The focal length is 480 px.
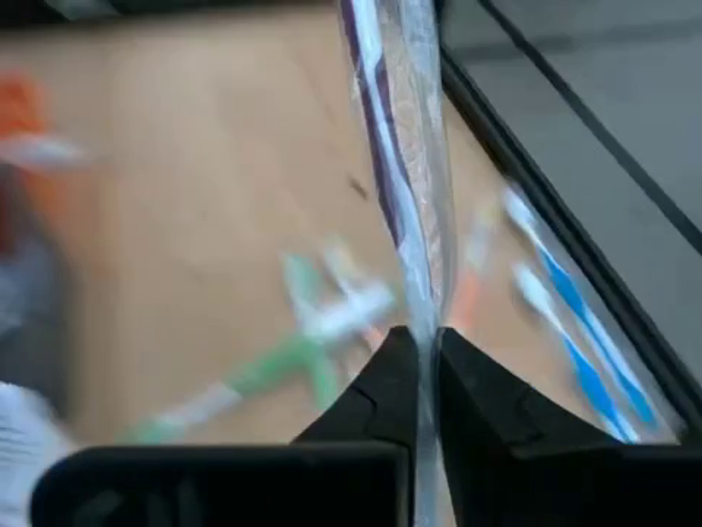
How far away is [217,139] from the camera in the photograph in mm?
396

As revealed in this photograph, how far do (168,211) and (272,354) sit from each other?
0.460ft

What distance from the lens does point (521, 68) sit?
6.312 feet

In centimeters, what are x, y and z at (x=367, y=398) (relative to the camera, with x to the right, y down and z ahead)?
(0.3, 2.0, 7.0)

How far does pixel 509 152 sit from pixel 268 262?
207 mm

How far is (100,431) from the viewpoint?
261 millimetres

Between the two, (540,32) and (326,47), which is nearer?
(326,47)

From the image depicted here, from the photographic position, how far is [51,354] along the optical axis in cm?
28.4

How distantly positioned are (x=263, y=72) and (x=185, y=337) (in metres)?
0.275

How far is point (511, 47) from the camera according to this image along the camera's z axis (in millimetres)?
2009

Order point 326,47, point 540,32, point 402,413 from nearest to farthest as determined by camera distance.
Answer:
point 402,413
point 326,47
point 540,32

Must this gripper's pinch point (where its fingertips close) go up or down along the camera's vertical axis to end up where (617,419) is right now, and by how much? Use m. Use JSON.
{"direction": "down", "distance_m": 0.071}

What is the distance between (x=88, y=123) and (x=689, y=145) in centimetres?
198.9

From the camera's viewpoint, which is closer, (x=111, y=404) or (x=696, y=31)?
(x=111, y=404)

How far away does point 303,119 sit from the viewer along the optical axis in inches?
16.29

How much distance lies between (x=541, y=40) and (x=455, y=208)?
6.857 ft

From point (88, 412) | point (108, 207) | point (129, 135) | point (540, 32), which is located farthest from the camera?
point (540, 32)

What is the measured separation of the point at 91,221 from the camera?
34.2 cm

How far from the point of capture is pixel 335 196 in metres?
0.364

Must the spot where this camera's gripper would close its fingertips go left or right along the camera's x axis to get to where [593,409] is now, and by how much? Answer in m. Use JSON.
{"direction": "right", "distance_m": 0.126}

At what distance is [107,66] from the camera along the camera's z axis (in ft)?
1.459

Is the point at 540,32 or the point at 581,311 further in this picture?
the point at 540,32

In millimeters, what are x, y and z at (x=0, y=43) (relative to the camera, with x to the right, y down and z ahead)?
(-328, -206, 456)

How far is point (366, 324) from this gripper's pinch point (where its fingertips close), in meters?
0.194

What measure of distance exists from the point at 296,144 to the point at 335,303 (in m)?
0.156

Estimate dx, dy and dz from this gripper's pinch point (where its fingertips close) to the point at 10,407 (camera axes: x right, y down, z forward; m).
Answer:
(-0.150, 0.038, 0.084)

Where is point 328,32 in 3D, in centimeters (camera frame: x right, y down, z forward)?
(-2.3, -24.0, 49.3)
